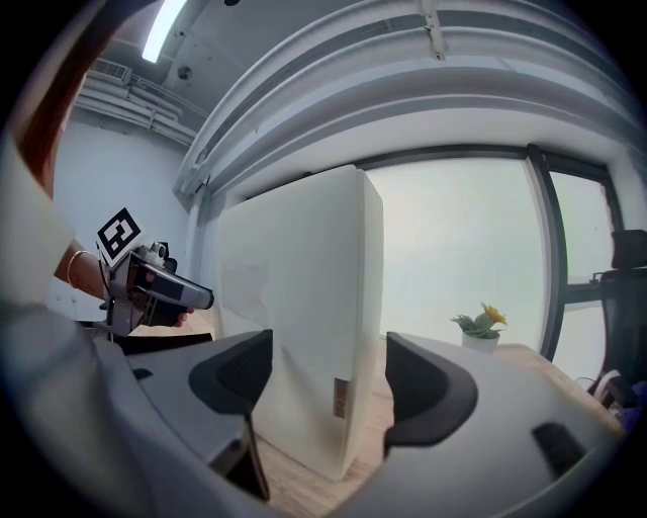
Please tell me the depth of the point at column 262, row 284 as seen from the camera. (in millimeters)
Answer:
109
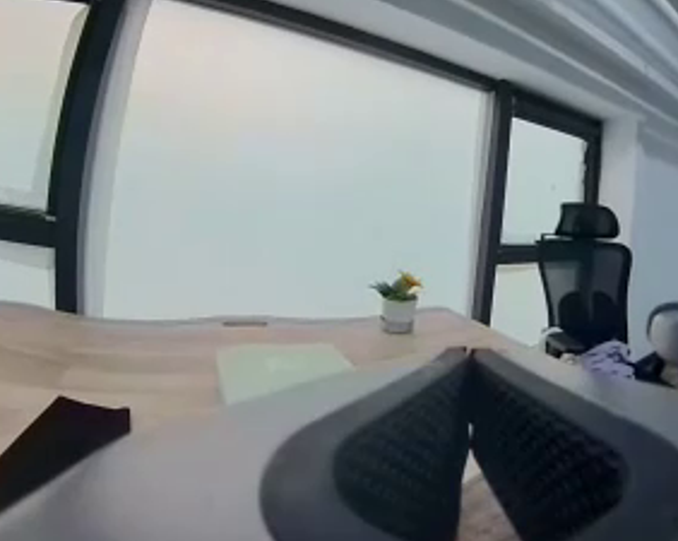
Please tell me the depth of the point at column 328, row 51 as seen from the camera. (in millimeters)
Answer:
1326
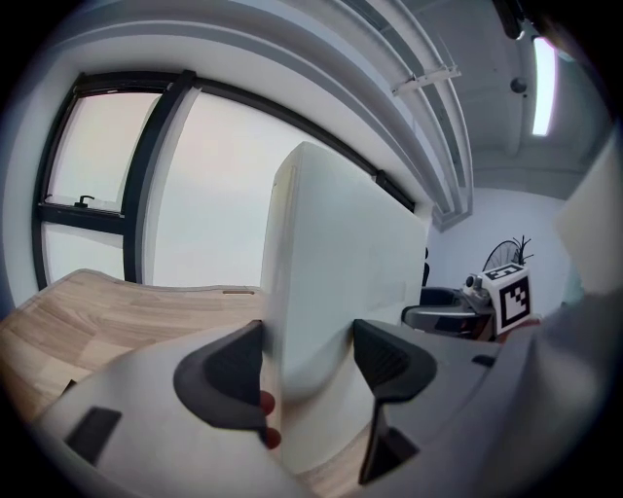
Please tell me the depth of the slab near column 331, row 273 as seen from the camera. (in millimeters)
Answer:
82
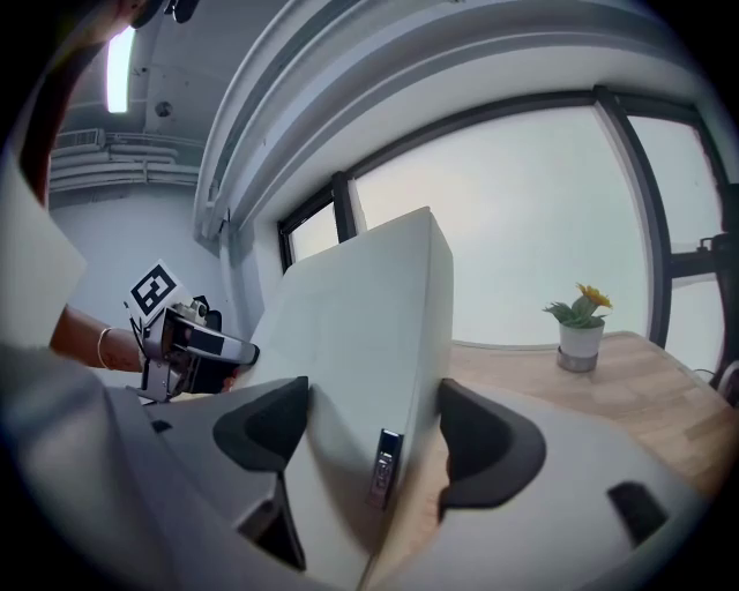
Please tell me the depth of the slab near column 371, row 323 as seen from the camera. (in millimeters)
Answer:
89
